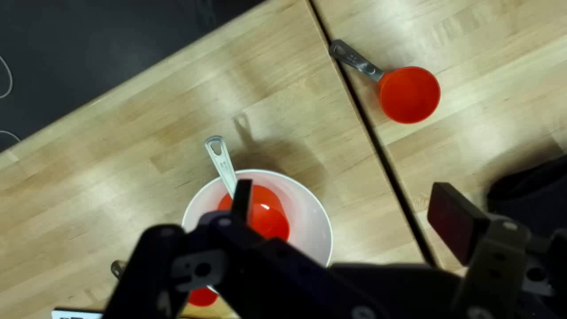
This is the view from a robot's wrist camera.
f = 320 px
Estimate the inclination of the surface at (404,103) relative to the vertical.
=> around 81°
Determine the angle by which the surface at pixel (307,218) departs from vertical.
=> around 45°
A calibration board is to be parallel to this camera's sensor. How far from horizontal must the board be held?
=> around 17°
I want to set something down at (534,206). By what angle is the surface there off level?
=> around 4°
